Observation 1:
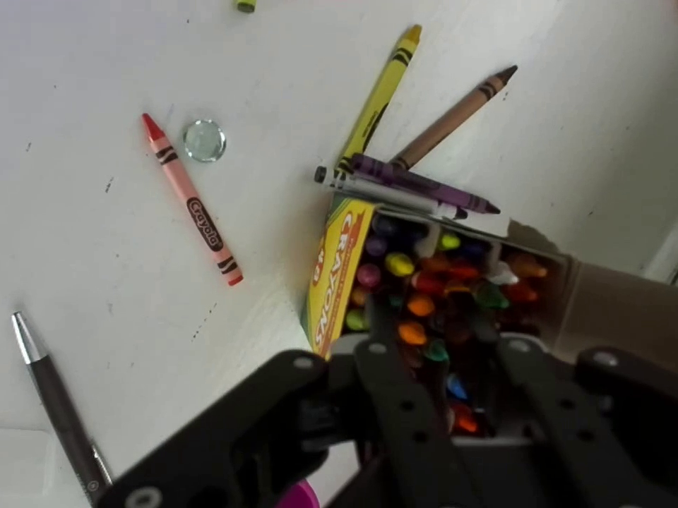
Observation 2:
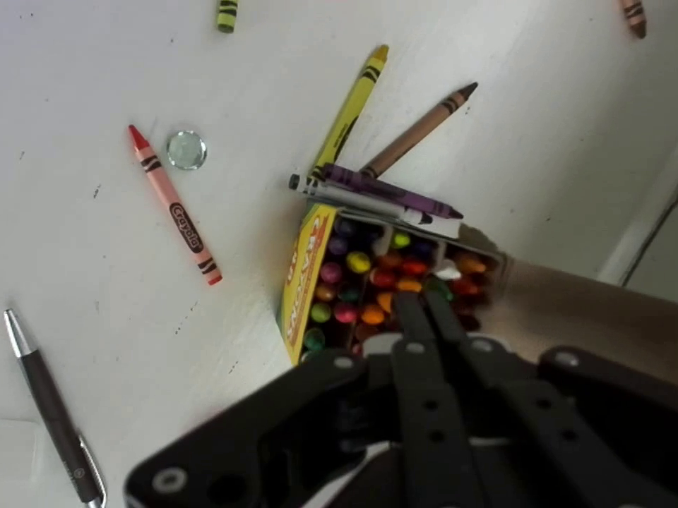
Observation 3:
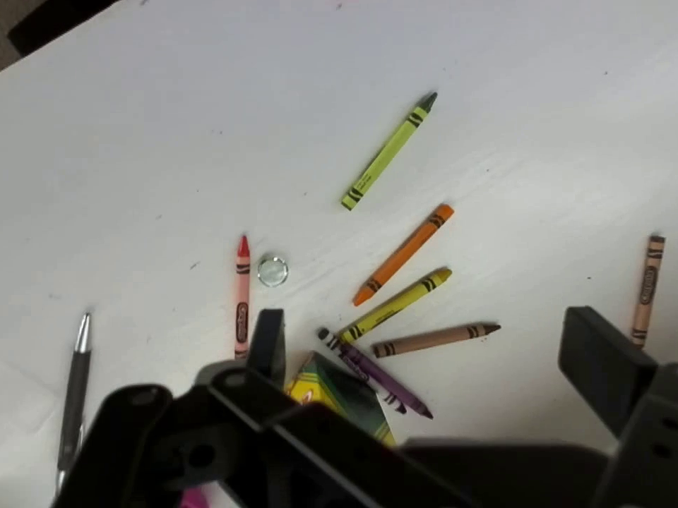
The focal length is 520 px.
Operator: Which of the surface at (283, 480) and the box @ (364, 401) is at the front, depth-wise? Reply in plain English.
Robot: In the comparison between the surface at (283, 480) and the box @ (364, 401), the closer to the camera is the surface at (283, 480).
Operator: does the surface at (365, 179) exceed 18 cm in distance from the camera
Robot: Yes
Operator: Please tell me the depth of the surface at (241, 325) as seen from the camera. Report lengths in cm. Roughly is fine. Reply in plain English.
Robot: The distance between the lens and the surface at (241, 325) is 34 cm.
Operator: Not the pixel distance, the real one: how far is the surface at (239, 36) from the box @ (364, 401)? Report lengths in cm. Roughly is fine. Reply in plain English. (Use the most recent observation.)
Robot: The distance separating the surface at (239, 36) and the box @ (364, 401) is roughly 25 cm.
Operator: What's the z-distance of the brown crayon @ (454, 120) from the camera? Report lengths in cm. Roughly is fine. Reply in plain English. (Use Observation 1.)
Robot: From where the picture was taken, the brown crayon @ (454, 120) is about 27 cm away.
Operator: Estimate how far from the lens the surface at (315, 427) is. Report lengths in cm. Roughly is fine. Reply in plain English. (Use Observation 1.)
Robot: The z-distance from the camera to the surface at (315, 427) is 12 cm.
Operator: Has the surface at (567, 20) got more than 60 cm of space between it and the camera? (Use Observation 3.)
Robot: No
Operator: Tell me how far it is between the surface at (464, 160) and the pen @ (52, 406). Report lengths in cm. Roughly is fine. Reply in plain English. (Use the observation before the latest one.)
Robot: Measured point to point, the surface at (464, 160) and the pen @ (52, 406) are 26 cm apart.
